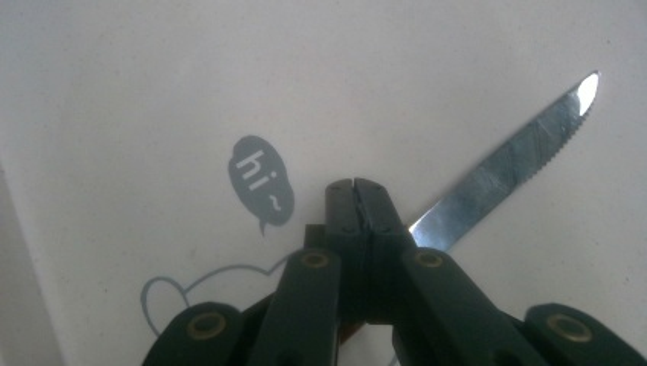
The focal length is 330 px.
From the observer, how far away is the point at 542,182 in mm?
121

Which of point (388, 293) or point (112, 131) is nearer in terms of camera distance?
point (388, 293)

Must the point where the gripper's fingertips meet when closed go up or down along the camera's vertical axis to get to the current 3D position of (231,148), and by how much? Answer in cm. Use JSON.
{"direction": "up", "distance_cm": 1.9}

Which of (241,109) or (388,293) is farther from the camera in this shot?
(241,109)

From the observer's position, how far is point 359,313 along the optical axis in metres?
0.077

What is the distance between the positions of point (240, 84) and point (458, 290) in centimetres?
9.8

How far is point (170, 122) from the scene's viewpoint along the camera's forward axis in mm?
117

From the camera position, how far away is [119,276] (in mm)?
110

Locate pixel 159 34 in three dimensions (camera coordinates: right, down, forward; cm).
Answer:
(-6.0, -5.5, 12.1)

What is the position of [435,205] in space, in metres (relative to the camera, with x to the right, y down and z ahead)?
(0.040, 0.008, 0.117)

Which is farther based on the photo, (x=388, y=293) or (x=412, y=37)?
(x=412, y=37)

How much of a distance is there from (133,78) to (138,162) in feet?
0.102

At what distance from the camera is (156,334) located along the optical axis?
0.109m

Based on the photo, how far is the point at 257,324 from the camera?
0.199 feet

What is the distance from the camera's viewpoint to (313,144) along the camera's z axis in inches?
4.67

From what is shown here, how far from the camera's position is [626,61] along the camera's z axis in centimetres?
13.0

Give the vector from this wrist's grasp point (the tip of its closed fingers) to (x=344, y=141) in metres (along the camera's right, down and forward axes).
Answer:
(-0.001, -0.021, 0.007)

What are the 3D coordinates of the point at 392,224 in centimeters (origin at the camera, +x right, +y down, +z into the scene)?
(1.6, 1.0, 7.8)

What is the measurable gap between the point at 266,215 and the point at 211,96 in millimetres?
47

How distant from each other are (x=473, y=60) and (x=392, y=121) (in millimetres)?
41

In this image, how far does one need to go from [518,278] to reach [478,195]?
0.104 feet

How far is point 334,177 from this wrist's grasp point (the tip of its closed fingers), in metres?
0.011

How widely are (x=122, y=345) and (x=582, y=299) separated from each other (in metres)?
0.157

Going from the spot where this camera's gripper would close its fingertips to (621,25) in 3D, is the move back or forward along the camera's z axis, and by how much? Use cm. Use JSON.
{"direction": "forward", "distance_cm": 2.0}

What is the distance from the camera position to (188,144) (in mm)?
117
